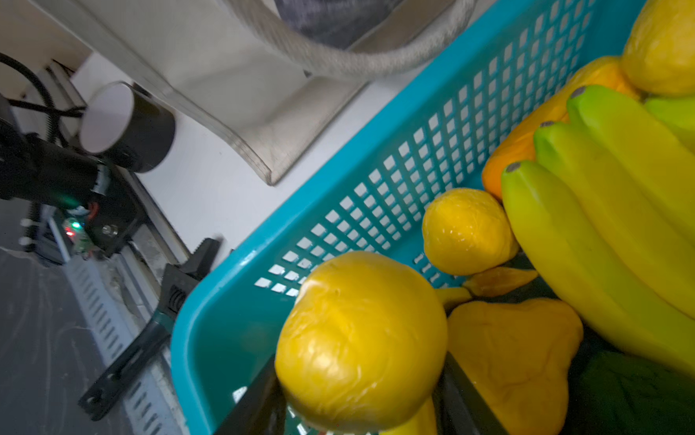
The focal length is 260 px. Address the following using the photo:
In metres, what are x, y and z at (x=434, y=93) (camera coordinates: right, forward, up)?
(0.044, 0.129, 0.058)

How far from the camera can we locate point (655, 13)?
0.121 meters

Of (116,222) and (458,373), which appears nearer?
(458,373)

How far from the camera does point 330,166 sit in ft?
0.442

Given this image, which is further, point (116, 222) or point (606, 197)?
point (116, 222)

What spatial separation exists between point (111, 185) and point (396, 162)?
0.369 meters

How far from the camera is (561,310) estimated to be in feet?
0.478

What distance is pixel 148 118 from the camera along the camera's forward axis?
1.024 ft

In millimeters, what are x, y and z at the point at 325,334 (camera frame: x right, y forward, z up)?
(-5, 72, -30)

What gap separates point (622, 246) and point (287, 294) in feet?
0.636

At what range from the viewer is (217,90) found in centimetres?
20.0

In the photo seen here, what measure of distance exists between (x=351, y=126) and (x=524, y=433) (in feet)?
0.796

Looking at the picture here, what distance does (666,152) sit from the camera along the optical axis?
0.425ft

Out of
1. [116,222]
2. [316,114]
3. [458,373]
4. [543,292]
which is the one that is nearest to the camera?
[458,373]

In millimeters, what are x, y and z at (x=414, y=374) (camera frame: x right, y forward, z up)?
(19, 71, -40)

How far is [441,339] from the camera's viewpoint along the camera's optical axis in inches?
3.07

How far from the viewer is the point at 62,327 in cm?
31.4

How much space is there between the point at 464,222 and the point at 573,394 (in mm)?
96

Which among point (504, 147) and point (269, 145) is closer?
point (504, 147)

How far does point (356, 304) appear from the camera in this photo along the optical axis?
75 millimetres

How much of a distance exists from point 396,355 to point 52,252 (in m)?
0.448

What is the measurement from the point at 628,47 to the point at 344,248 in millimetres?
191

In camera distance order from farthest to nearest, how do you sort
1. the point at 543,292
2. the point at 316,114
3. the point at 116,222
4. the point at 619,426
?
the point at 116,222 > the point at 316,114 > the point at 543,292 > the point at 619,426
